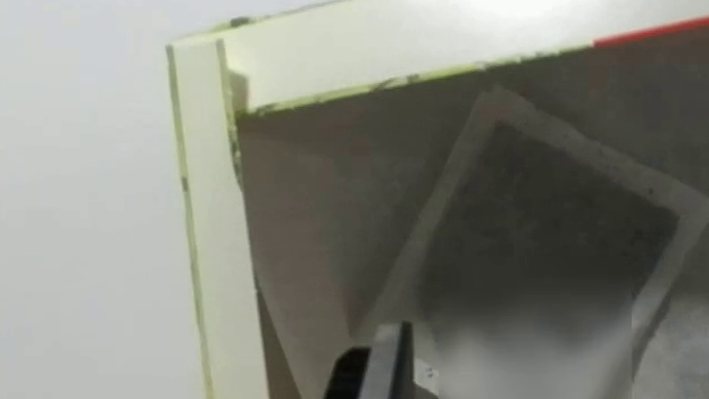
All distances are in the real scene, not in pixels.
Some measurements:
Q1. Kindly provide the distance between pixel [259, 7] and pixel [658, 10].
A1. 200 mm.

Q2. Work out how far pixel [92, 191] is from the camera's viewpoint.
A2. 345 mm.

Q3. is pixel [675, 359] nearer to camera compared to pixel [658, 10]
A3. No.

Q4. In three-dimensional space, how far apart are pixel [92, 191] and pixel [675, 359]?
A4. 243 mm.

